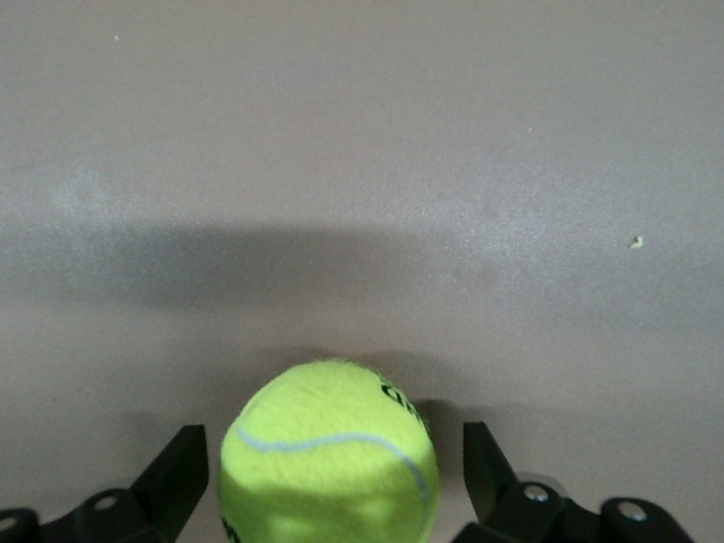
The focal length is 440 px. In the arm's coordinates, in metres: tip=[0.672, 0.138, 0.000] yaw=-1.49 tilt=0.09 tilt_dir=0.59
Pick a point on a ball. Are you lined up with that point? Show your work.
Ball: pixel (329, 453)
Going straight down, the gripper lands at: (335, 432)
Error right in the image ≈ 0.004 m
Error up in the image ≈ 0.015 m, ignoring height (the point only appears below the landing spot because of the viewpoint)
Image right, in the arm's axes = (cos(yaw), sin(yaw)) = (cos(-1.49), sin(-1.49)) = (0.081, -0.997)
Image up, in the arm's axes = (-sin(yaw), cos(yaw)) = (0.997, 0.081)
Move = error right × image right + error up × image up = 0.004 × (0.081, -0.997) + 0.015 × (0.997, 0.081) = (0.015, -0.003) m
New position = tip + move = (0.672, 0.138) + (0.015, -0.003) = (0.687, 0.135) m
Length of the move = √(0.015² + (-0.003)²) = 0.015 m
Lined up (within 0.02 m)? 0.015 < 0.02, so yes
